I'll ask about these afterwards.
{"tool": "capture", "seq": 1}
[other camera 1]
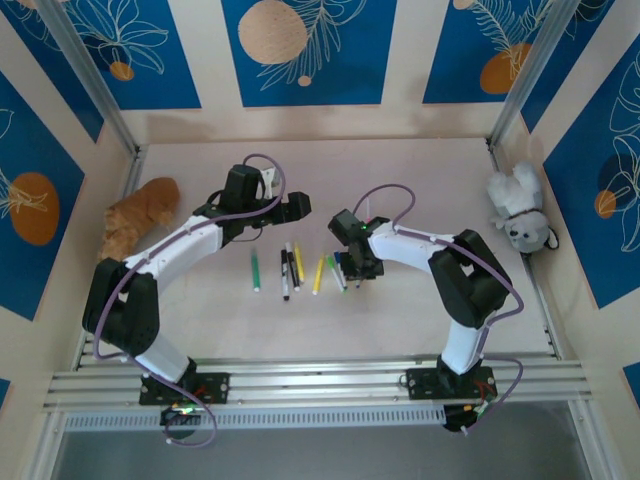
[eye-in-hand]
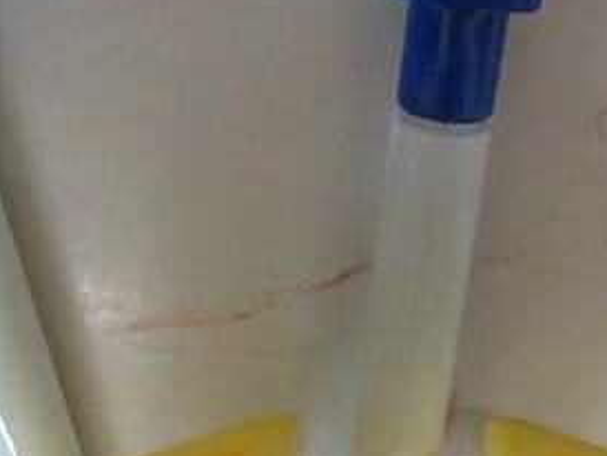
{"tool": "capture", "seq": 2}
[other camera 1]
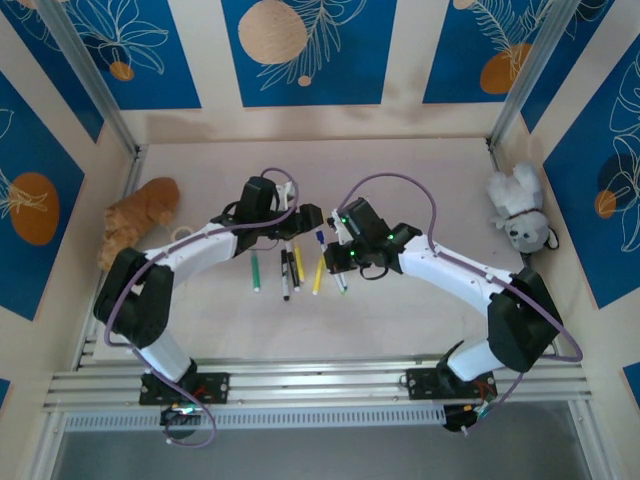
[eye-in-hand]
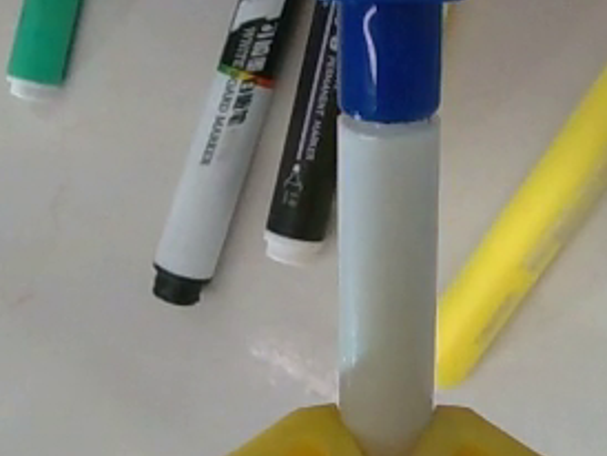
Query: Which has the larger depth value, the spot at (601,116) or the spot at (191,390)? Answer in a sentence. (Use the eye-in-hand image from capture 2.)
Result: It's the spot at (191,390).
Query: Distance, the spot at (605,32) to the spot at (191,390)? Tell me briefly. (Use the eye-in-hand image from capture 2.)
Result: Around 14.8 centimetres, point to point.
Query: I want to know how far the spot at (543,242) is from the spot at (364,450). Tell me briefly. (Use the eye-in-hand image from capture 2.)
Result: Estimated: 11.6 centimetres.
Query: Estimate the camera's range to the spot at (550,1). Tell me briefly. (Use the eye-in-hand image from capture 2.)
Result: Looks like 19.5 centimetres.
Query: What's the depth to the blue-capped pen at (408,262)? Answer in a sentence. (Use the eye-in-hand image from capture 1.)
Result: Its depth is about 8.8 centimetres.
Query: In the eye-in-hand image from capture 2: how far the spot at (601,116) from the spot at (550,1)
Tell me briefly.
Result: roughly 3.4 centimetres
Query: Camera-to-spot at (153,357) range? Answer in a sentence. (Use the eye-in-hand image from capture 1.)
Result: It's roughly 9.7 centimetres from the lens.
